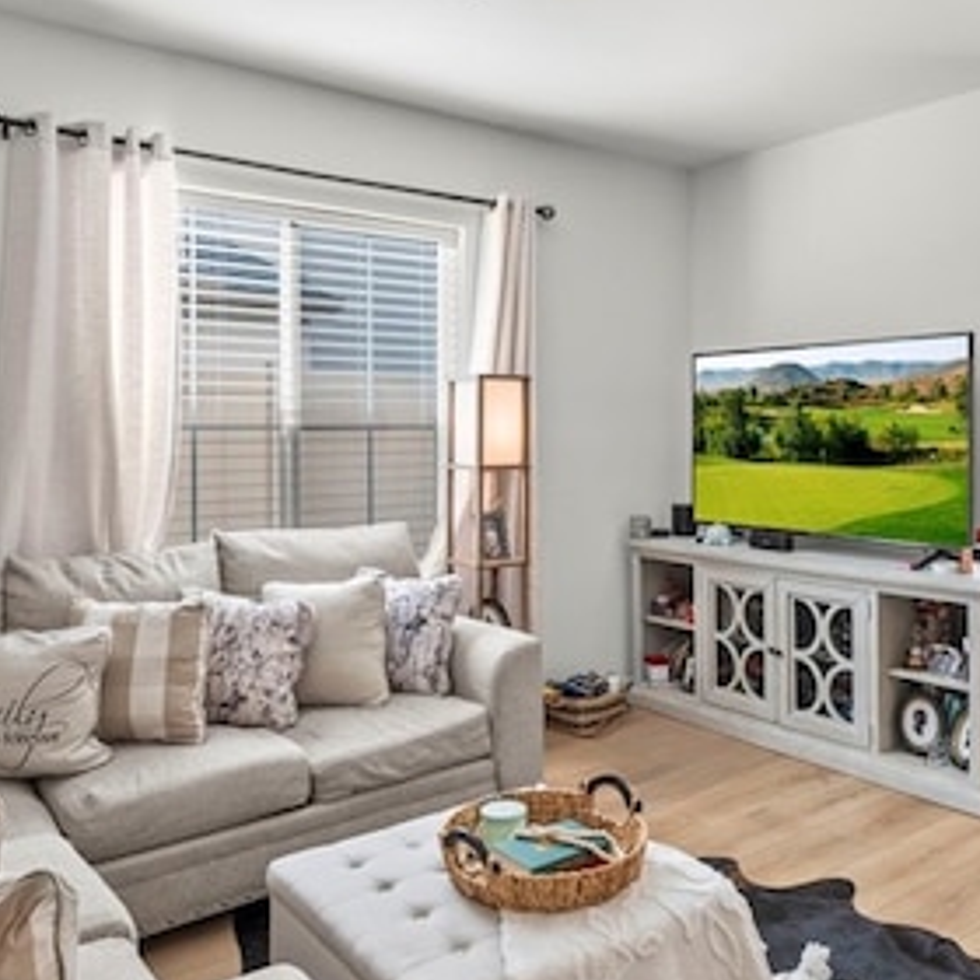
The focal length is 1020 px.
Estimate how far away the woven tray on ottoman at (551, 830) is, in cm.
185.6
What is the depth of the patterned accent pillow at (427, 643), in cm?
323.2
